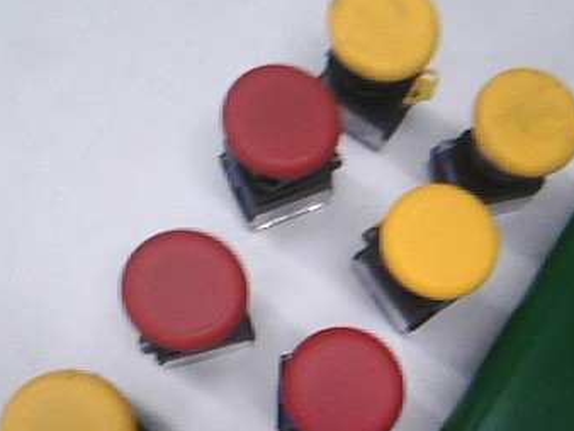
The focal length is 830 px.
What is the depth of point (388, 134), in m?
0.331
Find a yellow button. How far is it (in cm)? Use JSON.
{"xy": [67, 416], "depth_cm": 24.1}
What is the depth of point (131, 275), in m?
0.251
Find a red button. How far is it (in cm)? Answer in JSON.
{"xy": [282, 119], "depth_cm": 26.5}
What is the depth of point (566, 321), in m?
0.273
